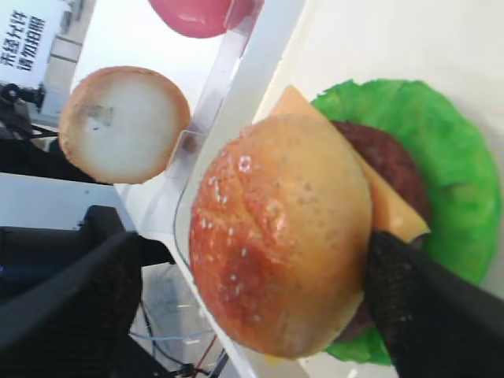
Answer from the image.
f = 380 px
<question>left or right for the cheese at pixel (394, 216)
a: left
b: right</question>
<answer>b: right</answer>
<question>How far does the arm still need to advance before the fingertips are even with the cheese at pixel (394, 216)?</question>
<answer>0.008 m.</answer>
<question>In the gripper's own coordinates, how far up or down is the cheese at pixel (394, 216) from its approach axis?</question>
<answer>Up by 0.010 m.</answer>
